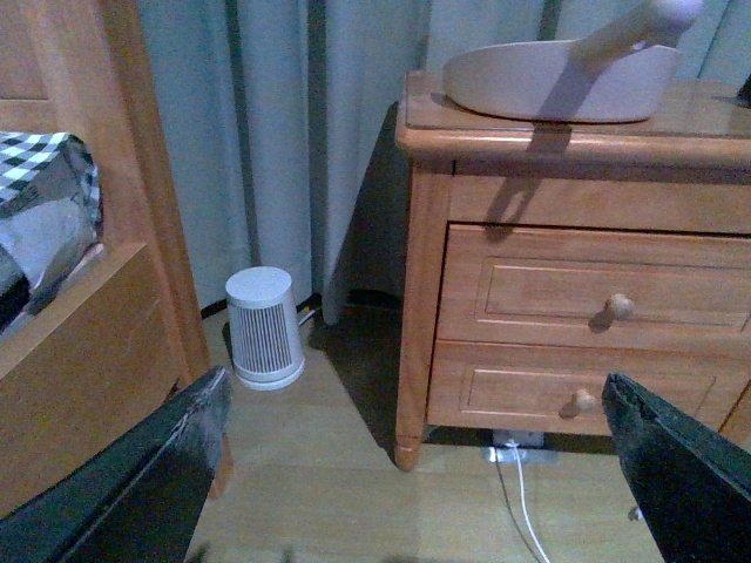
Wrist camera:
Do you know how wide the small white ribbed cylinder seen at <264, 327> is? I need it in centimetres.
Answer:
11.9 cm
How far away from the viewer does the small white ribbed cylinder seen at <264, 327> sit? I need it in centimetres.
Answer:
77.4 cm
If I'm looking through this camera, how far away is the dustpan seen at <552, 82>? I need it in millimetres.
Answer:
384 mm
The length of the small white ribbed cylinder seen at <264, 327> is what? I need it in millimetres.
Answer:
220 mm
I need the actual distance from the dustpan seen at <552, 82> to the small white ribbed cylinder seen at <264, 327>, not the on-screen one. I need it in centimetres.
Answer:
56.2 cm
